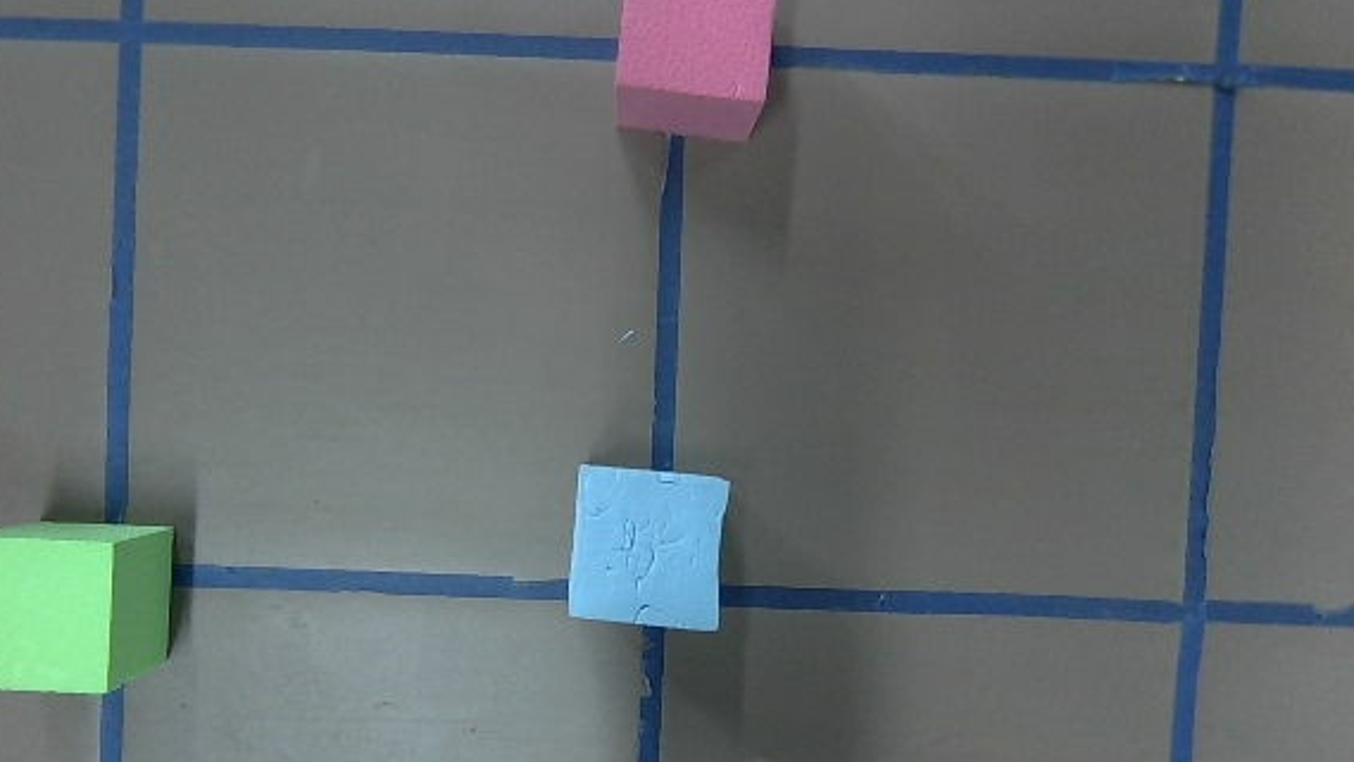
**Question:** Determine whether the blue block located at (648, 527) is narrower than 70 millimetres.
**Answer:** Yes.

